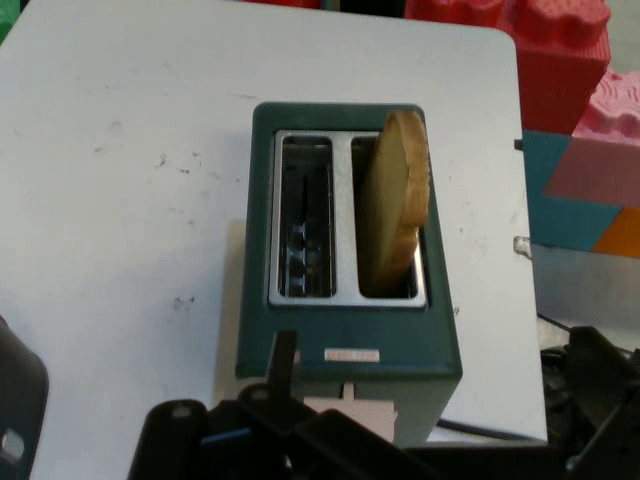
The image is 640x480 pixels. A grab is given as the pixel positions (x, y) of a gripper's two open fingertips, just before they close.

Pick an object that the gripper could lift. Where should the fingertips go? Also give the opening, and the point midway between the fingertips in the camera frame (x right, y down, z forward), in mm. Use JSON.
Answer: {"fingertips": [[374, 177], [438, 177]], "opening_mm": 41, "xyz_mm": [54, -39, 381]}

